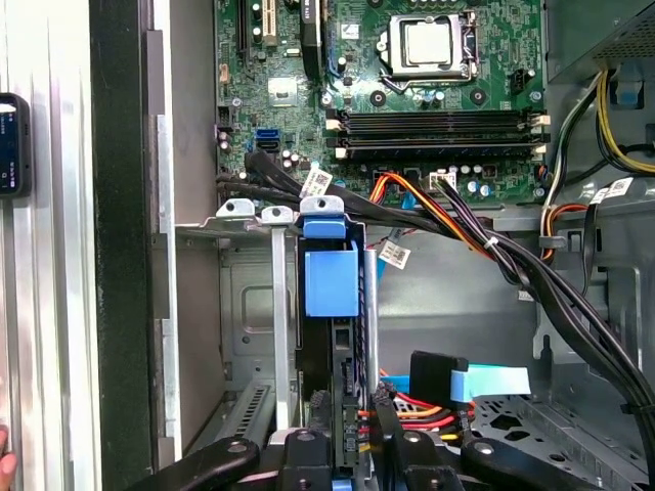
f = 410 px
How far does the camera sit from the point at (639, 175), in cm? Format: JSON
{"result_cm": 29}
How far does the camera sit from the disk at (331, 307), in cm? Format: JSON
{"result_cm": 16}
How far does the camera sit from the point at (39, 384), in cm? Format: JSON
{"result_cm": 32}
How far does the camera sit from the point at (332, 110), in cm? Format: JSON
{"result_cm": 28}
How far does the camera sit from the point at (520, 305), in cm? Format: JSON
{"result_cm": 32}
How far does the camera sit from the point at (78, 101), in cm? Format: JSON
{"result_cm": 32}
